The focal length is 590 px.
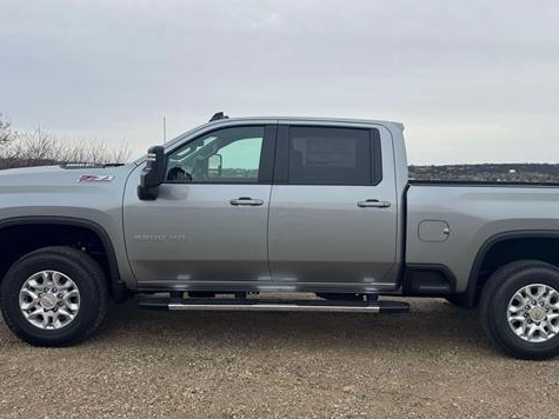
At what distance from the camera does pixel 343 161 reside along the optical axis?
197 inches

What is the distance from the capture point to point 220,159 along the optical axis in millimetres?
5025

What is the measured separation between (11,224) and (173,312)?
189cm

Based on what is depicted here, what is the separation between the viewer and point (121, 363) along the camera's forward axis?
4636mm

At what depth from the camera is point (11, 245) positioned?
205 inches

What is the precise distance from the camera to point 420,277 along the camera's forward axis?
16.1 feet

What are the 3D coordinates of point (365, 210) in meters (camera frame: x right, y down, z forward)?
(0.70, 0.00, 4.80)

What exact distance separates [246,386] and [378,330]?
189 centimetres

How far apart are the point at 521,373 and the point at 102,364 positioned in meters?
3.21

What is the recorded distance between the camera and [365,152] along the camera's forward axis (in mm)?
5012

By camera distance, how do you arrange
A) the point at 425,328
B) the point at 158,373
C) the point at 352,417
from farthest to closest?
1. the point at 425,328
2. the point at 158,373
3. the point at 352,417

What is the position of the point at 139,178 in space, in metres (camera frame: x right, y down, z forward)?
(-1.15, -0.26, 4.95)

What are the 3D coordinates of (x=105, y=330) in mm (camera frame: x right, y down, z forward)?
(-1588, 1101, 5524)

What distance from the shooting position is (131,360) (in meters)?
4.69

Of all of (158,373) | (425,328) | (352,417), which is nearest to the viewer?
(352,417)

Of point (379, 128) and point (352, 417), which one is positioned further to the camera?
point (379, 128)

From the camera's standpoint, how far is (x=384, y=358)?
4.83m

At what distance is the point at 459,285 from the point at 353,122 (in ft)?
5.40

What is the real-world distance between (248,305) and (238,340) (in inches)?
24.1

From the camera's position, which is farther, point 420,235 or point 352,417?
point 420,235

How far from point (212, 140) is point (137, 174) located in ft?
2.25

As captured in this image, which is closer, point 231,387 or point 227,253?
point 231,387

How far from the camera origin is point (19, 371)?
445 centimetres
